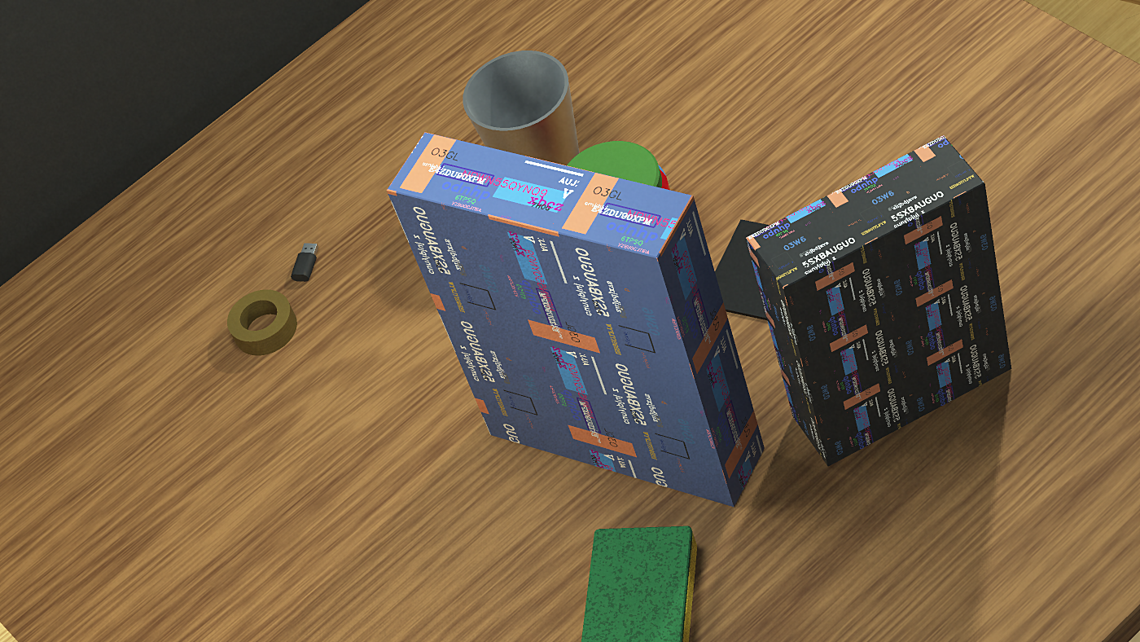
does the camera sit more than 3.2 feet from the box @ <582, 314>
Return a boolean.
True
need distance the cup @ <522, 103> to the box @ <582, 314>
Measure in feet.
1.3 feet.
Say the depth of point <490, 356>. Measure in feet.
6.0 feet.
i need the depth for the cup @ <522, 103>
Measure in feet.
6.8 feet.
depth from camera for the plug @ <304, 263>
Measure in feet.
6.8 feet.
What is the distance between the camera and point <612, 576> (feet)?
5.9 feet.
Calculate the distance from the plug @ <304, 263> to point <823, 367>. Measure in feet.
1.7 feet.
